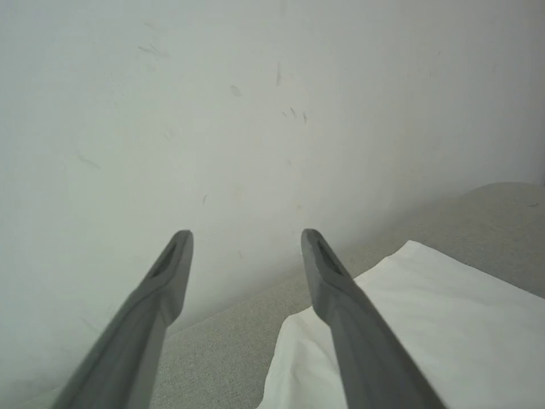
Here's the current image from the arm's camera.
Compute the depth of pixel [384, 175] in camera coordinates. Report lengths in cm. Round it.

55

Compute the depth of pixel [378, 165] in camera coordinates. Report lengths in cm. Round it.

53

Compute the depth of pixel [154, 17] in camera coordinates. Report lengths in cm. Round it.

29

Compute the depth of pixel [360, 114] in camera coordinates. Report lengths in cm. Round it.

46

Compute the depth of pixel [32, 61] in camera coordinates. Report lengths in cm. Round it.

26

Compute the depth of pixel [445, 68] in camera coordinates. Report lengths in cm. Round it.

49

Can you measure pixel [360, 114] to pixel [86, 200], in cm? Round it.

42

How far does pixel [445, 68] sit from pixel [384, 175], in cm? Round it.

21

